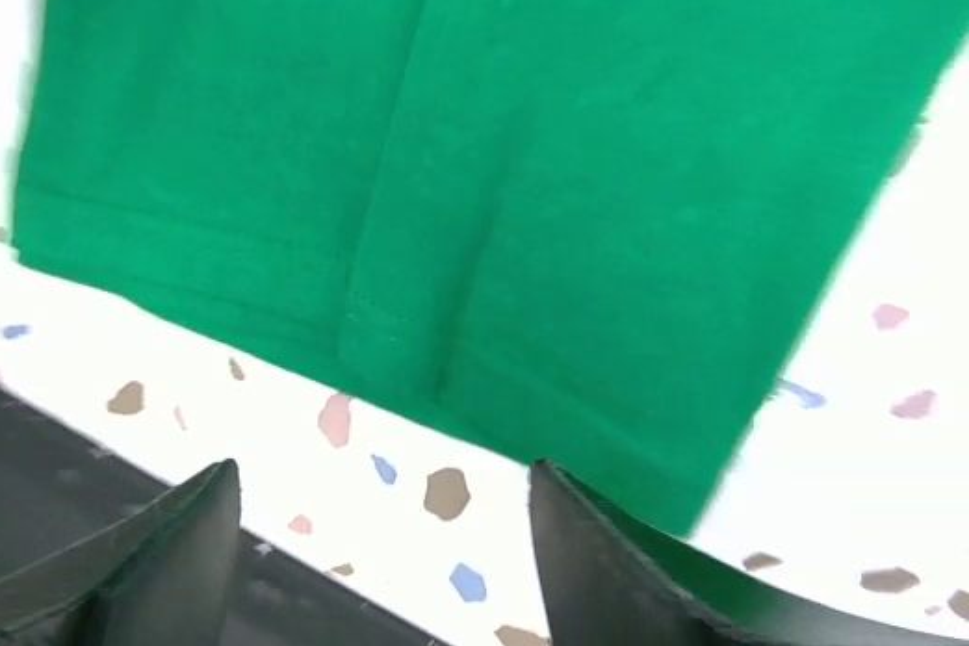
[request] Does the green cloth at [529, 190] sit on the left-hand side of the gripper in this picture?
[reply] No.
[request] How far is the green cloth in front of your fingers, counting only the direction they point?
[reply] 0.075m.
